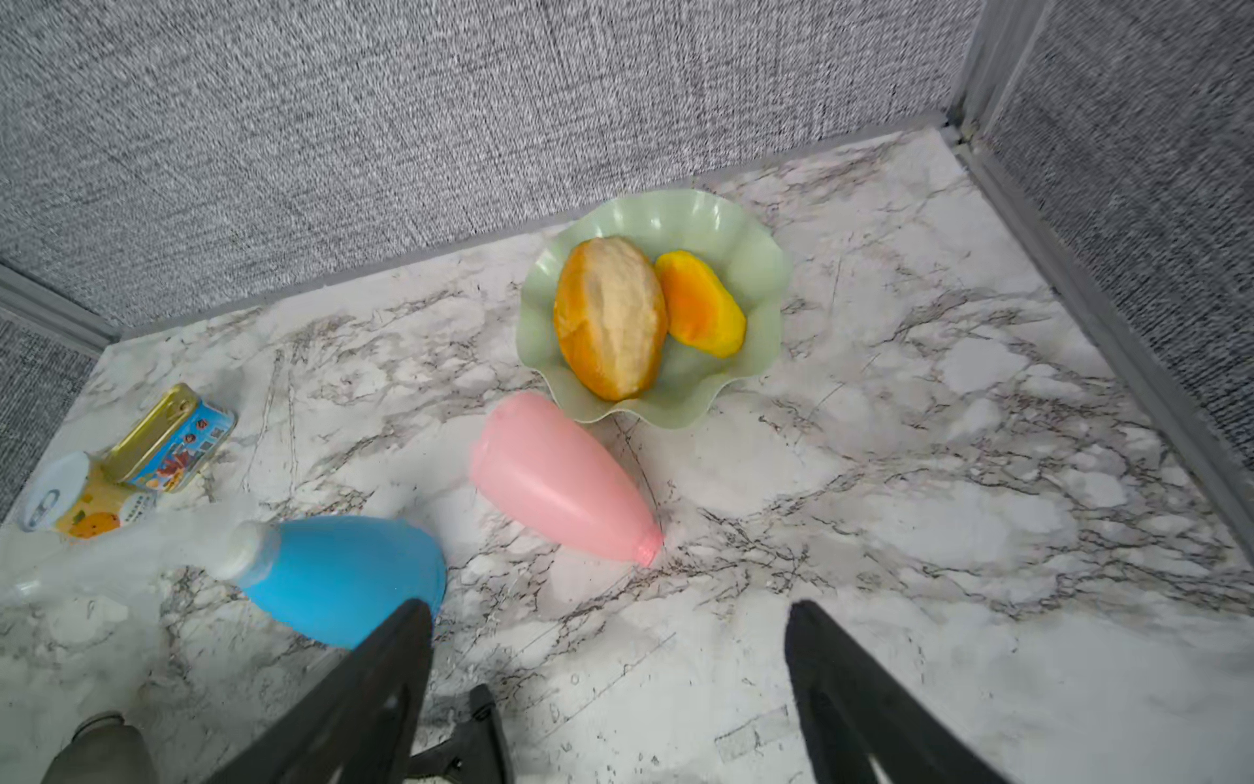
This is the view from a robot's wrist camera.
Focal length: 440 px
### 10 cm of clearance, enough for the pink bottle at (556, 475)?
Yes.

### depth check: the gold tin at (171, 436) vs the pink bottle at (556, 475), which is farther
The gold tin.

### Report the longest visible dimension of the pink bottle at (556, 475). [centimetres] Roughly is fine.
About 15 cm.

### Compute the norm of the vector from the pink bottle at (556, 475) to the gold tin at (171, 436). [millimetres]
About 444 mm.

